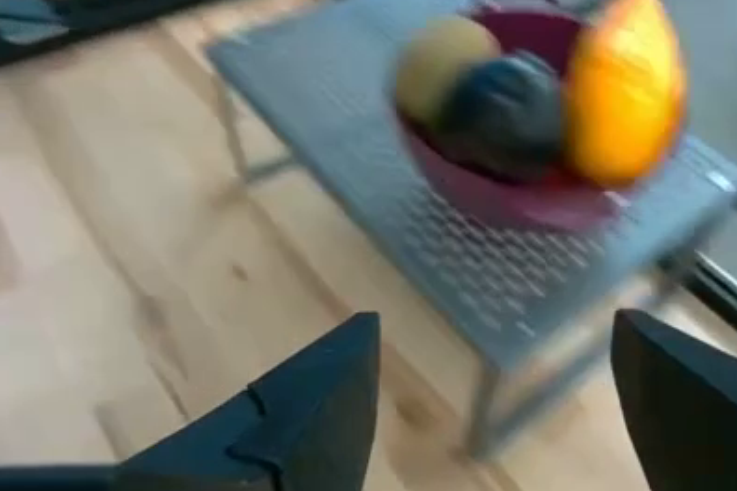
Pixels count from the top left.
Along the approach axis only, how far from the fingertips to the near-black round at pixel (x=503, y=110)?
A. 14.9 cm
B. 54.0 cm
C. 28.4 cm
A.

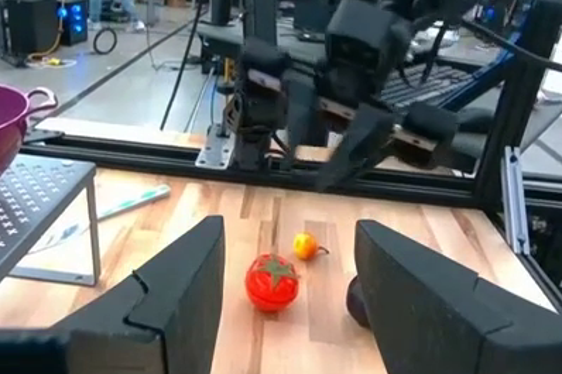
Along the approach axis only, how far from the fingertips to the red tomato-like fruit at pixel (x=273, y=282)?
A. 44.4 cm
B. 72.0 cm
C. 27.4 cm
C.

